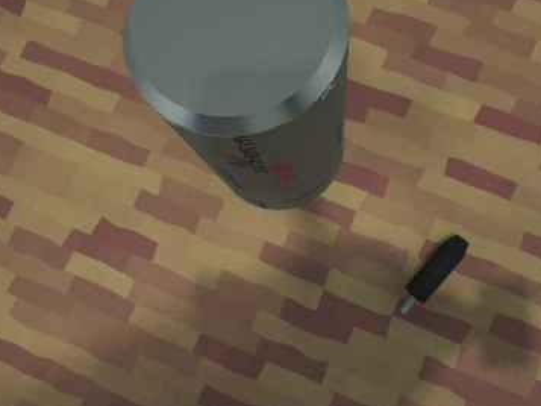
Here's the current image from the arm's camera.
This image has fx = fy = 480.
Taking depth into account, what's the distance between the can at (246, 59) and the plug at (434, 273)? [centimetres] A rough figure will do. Roughly 14 centimetres.
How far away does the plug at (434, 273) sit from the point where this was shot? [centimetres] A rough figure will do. Somewhere near 22 centimetres.
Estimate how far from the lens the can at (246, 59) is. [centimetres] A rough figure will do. Somewhere near 13 centimetres.
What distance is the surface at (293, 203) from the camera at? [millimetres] 233 millimetres or so.
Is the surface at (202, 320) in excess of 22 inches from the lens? No
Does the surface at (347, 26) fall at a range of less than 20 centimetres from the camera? Yes
